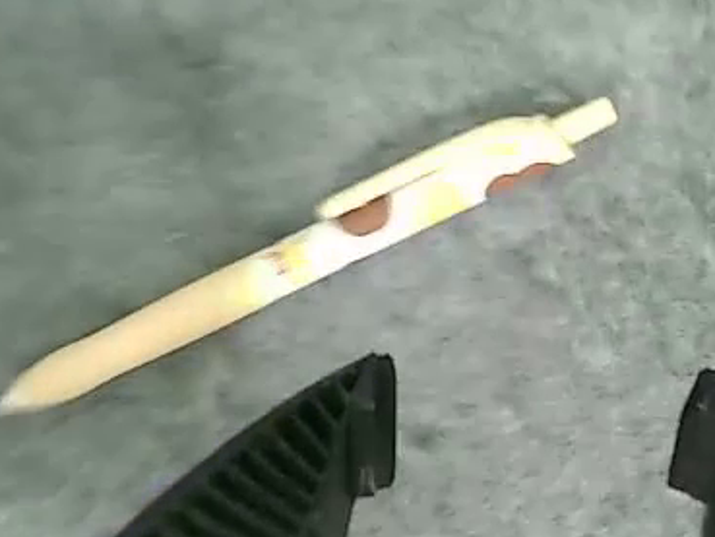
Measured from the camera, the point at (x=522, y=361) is 0.197 meters away.
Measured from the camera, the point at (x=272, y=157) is 0.183 meters away.
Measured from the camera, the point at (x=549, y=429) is 0.205 meters away.
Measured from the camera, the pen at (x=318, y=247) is 0.189 meters away.
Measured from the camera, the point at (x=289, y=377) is 0.205 meters away.
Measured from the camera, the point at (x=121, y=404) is 0.213 meters away.
